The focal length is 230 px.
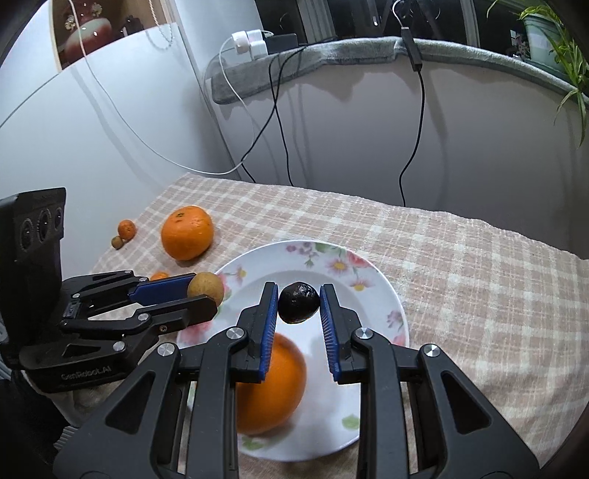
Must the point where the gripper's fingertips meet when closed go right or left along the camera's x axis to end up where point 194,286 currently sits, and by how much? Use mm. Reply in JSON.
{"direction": "left", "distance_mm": 70}

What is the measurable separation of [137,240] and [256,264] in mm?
295

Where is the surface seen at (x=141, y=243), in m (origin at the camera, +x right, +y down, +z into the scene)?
(-0.277, 0.019, 0.338)

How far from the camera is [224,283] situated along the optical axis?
201 mm

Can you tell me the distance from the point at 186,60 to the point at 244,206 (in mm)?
442

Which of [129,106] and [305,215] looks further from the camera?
[129,106]

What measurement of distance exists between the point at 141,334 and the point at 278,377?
78 millimetres

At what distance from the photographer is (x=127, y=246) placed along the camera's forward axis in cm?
34.7

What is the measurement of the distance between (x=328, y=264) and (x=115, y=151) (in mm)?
476

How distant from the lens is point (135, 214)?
0.421 m

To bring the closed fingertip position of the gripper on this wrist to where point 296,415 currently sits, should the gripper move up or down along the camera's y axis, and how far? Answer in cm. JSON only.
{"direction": "down", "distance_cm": 9.1}

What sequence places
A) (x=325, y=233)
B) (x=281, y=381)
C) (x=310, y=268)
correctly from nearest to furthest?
(x=281, y=381) → (x=310, y=268) → (x=325, y=233)

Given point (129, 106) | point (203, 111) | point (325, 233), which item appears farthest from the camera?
point (203, 111)

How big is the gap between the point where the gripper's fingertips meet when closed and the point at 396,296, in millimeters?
72

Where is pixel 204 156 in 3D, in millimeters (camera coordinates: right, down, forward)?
(-244, -203, 547)

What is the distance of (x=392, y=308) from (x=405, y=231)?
0.112 m

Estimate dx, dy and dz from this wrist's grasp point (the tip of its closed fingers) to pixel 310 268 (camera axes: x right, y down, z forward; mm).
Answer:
(11, -5, 69)

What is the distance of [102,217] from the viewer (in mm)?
351

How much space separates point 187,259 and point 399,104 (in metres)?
0.386

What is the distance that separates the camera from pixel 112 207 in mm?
367

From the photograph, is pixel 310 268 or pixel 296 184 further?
pixel 296 184

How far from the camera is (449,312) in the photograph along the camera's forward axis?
0.503 feet

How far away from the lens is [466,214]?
1.137ft

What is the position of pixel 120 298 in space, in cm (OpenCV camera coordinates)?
(-13.8, 5.1, 13.3)

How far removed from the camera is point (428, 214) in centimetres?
23.4

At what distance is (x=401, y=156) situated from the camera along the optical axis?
0.356 metres
